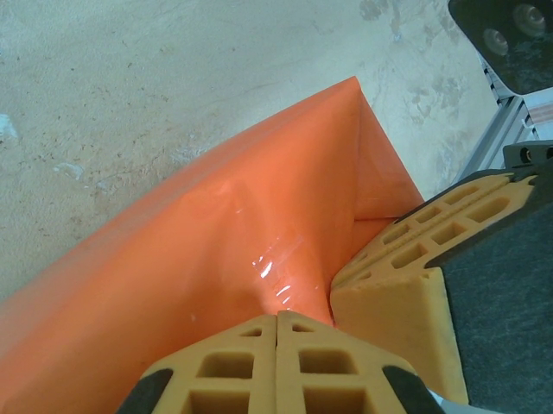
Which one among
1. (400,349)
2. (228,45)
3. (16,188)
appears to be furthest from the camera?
(228,45)

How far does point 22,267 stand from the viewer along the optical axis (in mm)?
185

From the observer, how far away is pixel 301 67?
0.313 meters

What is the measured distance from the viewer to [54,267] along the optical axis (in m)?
0.185

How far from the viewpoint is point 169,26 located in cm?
24.4

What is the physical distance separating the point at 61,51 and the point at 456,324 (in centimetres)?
24.7

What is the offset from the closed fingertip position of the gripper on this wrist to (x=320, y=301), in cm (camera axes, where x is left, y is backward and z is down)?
(-1.3, -0.7, -0.5)

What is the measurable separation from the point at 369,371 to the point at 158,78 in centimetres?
23.5

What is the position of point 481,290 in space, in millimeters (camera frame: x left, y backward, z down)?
(-46, -74, 19)

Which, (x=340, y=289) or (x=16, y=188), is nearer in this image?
(x=340, y=289)

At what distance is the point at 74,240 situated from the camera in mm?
200

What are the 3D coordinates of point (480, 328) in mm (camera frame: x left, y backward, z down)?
(-47, -75, 28)

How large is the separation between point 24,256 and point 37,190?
0.125 ft

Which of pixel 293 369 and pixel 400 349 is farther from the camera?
pixel 400 349

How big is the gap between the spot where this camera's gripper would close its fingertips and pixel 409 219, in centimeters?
6.4

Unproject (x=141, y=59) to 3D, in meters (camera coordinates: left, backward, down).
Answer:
(0.091, -0.231, -0.101)

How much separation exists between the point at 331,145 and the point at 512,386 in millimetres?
85

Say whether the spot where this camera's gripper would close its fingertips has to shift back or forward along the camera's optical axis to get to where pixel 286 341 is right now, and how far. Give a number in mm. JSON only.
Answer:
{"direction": "back", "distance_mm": 20}

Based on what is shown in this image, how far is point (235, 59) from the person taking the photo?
273 mm

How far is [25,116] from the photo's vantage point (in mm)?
192

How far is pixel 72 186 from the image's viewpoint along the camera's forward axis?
0.202 m

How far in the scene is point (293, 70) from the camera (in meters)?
0.307

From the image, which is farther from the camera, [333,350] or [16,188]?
[16,188]

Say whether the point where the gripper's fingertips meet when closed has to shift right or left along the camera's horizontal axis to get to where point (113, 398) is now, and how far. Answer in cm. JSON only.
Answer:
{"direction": "left", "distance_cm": 3.3}

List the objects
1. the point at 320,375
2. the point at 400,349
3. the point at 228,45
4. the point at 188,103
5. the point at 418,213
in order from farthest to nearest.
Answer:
the point at 228,45 > the point at 188,103 > the point at 418,213 > the point at 400,349 > the point at 320,375

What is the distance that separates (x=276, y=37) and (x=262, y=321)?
27.9 centimetres

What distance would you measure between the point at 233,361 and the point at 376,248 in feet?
0.215
